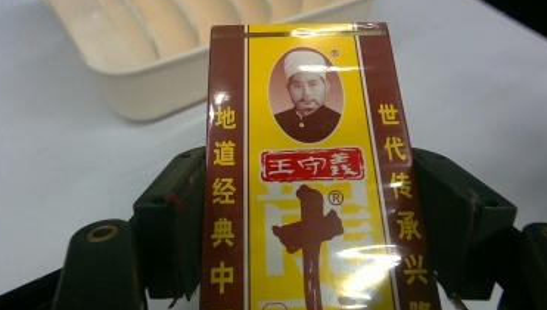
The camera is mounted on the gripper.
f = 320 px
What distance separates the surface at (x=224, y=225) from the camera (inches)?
3 inches.
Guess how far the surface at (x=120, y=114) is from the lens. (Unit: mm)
205 millimetres.
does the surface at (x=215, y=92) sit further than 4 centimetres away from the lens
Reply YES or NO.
YES.
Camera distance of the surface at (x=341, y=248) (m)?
0.07 metres.
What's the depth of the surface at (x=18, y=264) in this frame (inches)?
6 inches.
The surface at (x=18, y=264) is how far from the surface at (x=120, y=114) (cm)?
10 centimetres.
